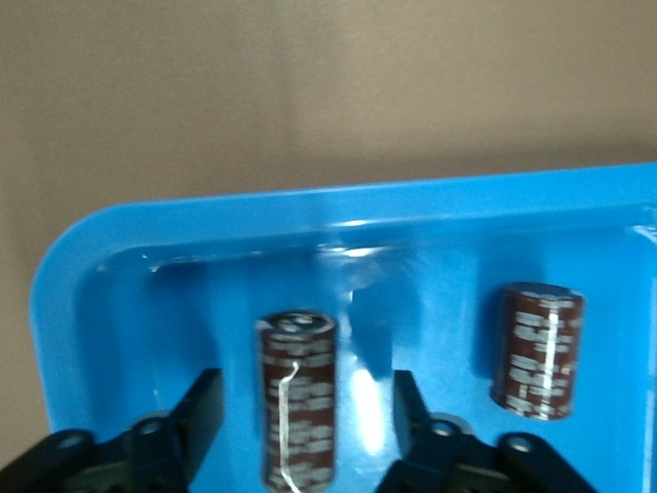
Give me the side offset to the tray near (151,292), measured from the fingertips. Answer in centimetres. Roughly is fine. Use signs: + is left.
+6
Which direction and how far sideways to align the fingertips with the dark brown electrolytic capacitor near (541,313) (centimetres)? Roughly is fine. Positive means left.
-8
